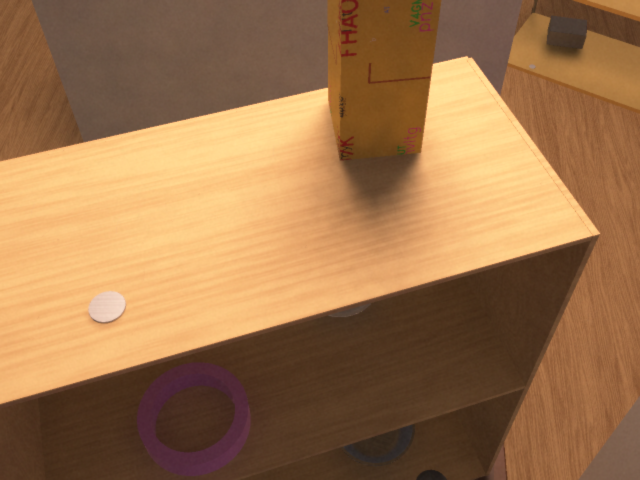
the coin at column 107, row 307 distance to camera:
48 cm
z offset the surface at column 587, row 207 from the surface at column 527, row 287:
140 cm
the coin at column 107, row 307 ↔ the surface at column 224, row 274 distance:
8 cm
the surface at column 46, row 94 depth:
236 cm
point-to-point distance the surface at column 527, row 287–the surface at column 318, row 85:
59 cm
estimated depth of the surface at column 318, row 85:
112 cm
